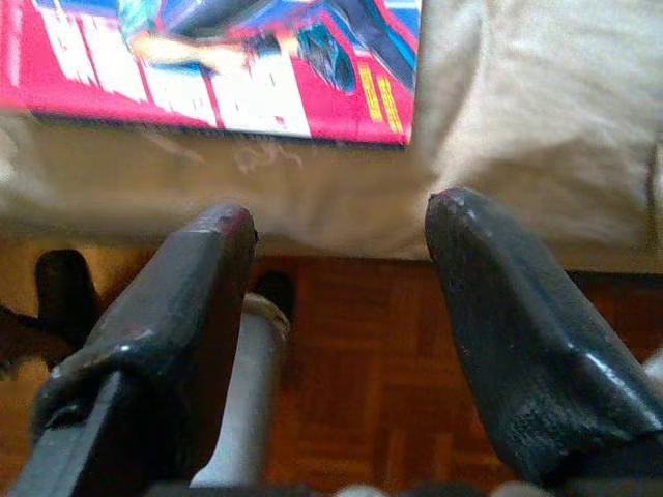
Q1. Quick one: the spot at pixel (516,192) nearer the lens than the spot at pixel (64,96)?
A1. no

Q2. Which object, the spot at pixel (214,123) or the spot at pixel (211,293), has more distance to the camera?
A2. the spot at pixel (214,123)

Q3. If I'm looking through this camera, how far away is the book at (206,63)? No need to be exact.
A3. about 8 inches

Q4. Looking at this photo, what's the depth of the spot at pixel (348,71)? No need to be exact.
A4. about 8 inches

Q5. Under 12 inches from the camera, the spot at pixel (203,99)?
A5. yes

Q6. Based on this photo, what's the distance between the spot at pixel (214,123) and the spot at pixel (64,96)? No need to be exact.
A6. about 3 inches

Q7. how far away is the spot at pixel (211,293) from the book at (206,63)
No need to be exact.
A7. about 7 inches

Q8. Checking: how far is the spot at pixel (266,89) from my camera right now? No need to be exact.
A8. about 8 inches

